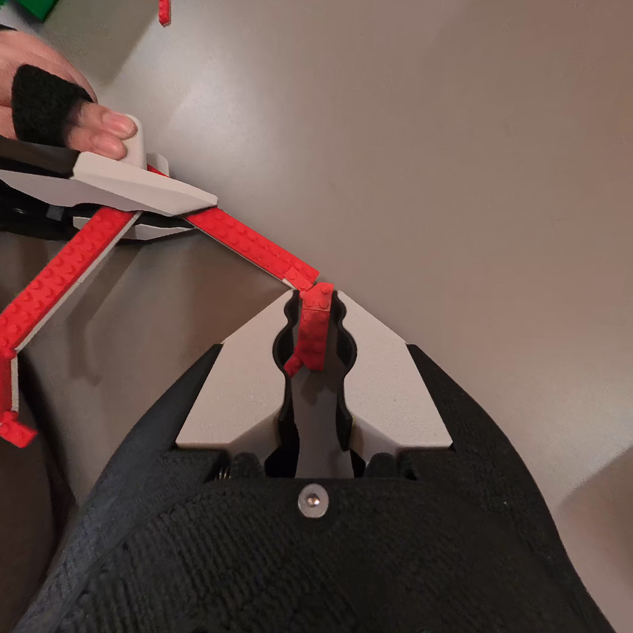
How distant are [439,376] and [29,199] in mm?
235

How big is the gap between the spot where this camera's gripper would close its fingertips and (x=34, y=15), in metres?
0.465

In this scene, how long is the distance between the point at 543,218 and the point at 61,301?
0.847 ft

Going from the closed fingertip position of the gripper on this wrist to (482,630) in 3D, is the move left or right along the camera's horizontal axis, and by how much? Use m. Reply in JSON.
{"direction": "right", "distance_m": 0.023}

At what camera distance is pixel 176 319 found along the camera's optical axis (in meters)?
0.190

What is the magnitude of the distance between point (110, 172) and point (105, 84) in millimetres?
197

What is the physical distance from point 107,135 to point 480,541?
217mm

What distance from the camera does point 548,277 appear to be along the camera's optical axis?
12.6cm

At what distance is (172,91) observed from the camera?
21.5 centimetres

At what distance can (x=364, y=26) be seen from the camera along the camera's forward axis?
16.9 cm

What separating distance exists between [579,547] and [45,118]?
30.9cm

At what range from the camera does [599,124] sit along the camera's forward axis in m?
0.126

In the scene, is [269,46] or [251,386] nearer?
[251,386]

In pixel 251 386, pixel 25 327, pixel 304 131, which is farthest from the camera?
pixel 304 131

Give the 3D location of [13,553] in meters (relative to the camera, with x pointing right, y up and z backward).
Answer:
(-0.193, -0.151, -0.169)

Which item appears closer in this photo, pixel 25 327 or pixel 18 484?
pixel 25 327

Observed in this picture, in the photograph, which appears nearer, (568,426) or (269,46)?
(568,426)

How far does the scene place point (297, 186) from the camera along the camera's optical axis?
0.172 meters

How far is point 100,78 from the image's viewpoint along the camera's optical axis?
24.4 cm

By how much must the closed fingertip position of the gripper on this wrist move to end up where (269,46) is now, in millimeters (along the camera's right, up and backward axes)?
(-33, 179, -37)

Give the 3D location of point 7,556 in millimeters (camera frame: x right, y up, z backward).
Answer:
(-194, -150, -166)

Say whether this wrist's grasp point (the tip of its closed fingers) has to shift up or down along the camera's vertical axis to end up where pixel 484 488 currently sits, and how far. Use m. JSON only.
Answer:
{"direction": "down", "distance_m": 0.049}

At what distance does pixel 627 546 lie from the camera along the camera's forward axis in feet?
0.355

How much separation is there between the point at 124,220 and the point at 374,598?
195mm

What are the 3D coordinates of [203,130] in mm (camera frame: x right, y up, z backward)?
(-85, 141, -201)

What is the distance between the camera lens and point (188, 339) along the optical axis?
0.608ft

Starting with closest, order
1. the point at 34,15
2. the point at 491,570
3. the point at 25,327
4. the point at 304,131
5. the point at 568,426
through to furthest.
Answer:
1. the point at 491,570
2. the point at 568,426
3. the point at 25,327
4. the point at 304,131
5. the point at 34,15
